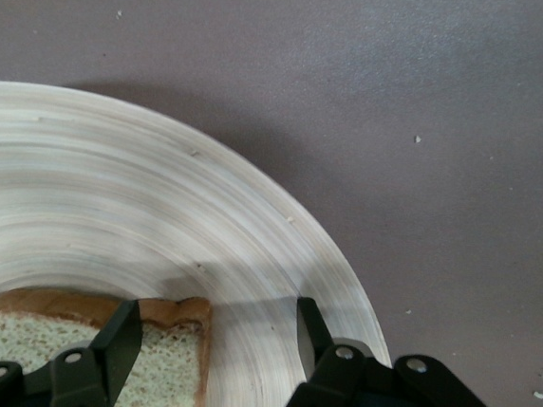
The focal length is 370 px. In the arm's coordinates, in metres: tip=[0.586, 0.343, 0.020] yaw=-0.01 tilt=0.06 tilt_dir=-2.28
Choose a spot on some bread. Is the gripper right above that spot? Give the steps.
Bread: at (172, 355)
Where the gripper would land: (217, 314)
Offset right in the image ~ -0.020 m
Offset up in the image ~ -0.016 m
Image right, in the arm's axes = (cos(yaw), sin(yaw)) = (cos(-0.01), sin(-0.01)) = (1.000, -0.010)
Image up, in the arm's axes = (-sin(yaw), cos(yaw)) = (0.010, 1.000)
Move = offset right * image right + offset up * image up = -0.020 * (1.000, -0.010) + (-0.016) * (0.010, 1.000) = (-0.020, -0.016) m
Target = tip + move = (0.586, 0.343) + (-0.020, -0.016) = (0.566, 0.327) m
Length of the move = sqrt((-0.020)**2 + (-0.016)**2) = 0.026 m
Lined up (within 0.02 m)? 0.026 >= 0.02, so no
